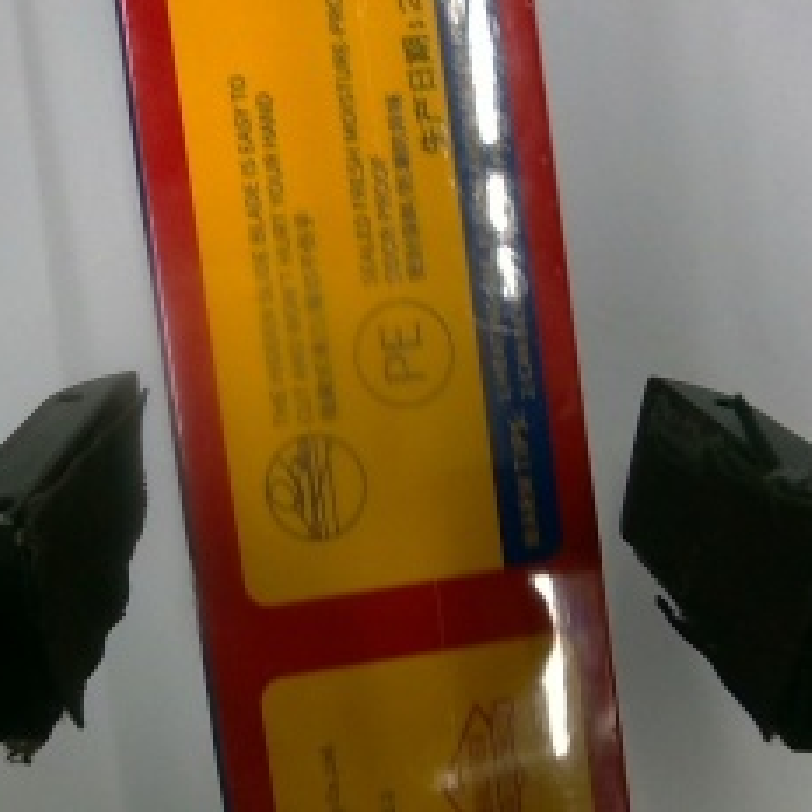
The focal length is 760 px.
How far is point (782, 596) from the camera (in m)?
0.07
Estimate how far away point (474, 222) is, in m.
0.10
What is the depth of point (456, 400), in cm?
9.5
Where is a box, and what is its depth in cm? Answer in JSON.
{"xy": [351, 190], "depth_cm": 9.4}
